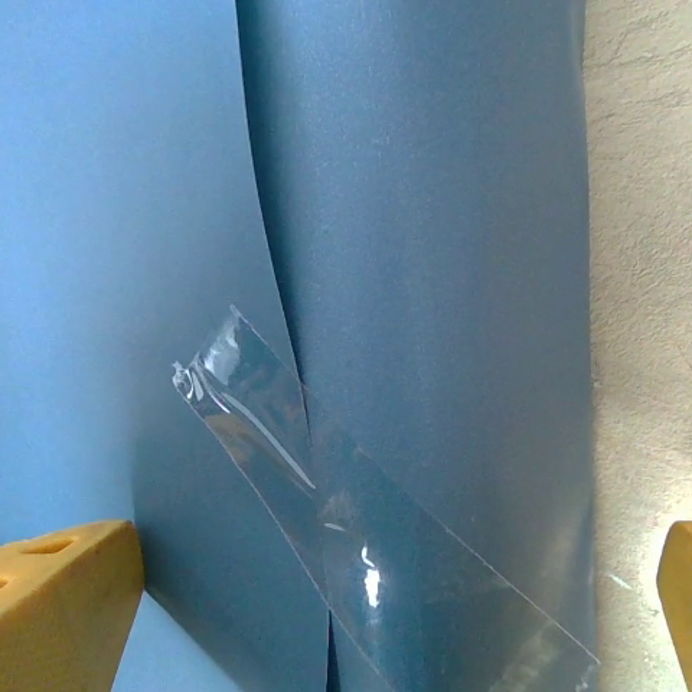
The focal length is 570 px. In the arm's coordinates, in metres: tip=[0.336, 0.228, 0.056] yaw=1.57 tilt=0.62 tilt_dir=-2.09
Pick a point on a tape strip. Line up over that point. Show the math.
Tape strip: pixel (329, 496)
Going straight down, the gripper lands at: (401, 547)
Offset right in the image ≈ -0.001 m
Offset up in the image ≈ 0.016 m
Image right, in the arm's axes = (cos(yaw), sin(yaw)) = (cos(1.57), sin(1.57)) = (0.001, 1.000)
Image up, in the arm's axes = (-sin(yaw), cos(yaw)) = (-1.000, 0.001)
Move = offset right × image right + offset up × image up = -0.001 × (0.001, 1.000) + 0.016 × (-1.000, 0.001) = (-0.016, -0.001) m
Target = tip + move = (0.336, 0.228) + (-0.016, -0.001) = (0.320, 0.227) m
Distance to move = √((-0.016)² + (-0.001)²) = 0.016 m
Lined up before the move (within 0.02 m)? 0.016 < 0.02, so yes
